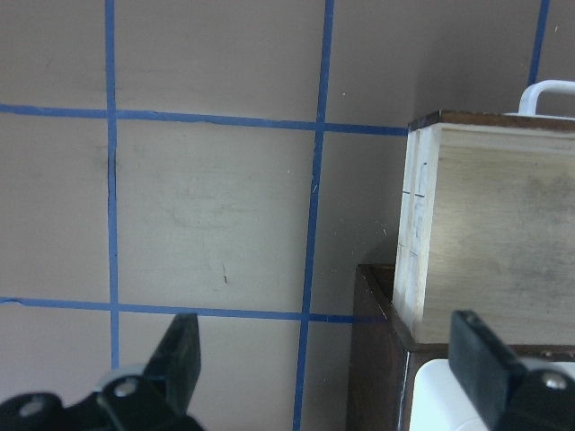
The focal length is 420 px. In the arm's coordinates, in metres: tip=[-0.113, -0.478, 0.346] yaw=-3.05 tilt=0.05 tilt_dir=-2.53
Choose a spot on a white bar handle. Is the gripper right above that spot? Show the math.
White bar handle: at (535, 89)
Where the gripper would land: (299, 194)
Gap right in the image ≈ 0.189 m
Gap up in the image ≈ 0.102 m
Image right, in the arm's axes = (cos(yaw), sin(yaw)) = (cos(-3.05), sin(-3.05)) = (-0.996, -0.091)
Image up, in the arm's axes = (-sin(yaw), cos(yaw)) = (0.091, -0.996)
Move = gap right × image right + gap up × image up = 0.189 × (-0.996, -0.091) + 0.102 × (0.091, -0.996) = (-0.179, -0.119) m
Goal = tip + move = (-0.113, -0.478) + (-0.179, -0.119) = (-0.292, -0.597) m
Length of the move = √((-0.179)² + (-0.119)²) = 0.215 m
Lined up (within 0.02 m)? 0.215 ≥ 0.02, so no
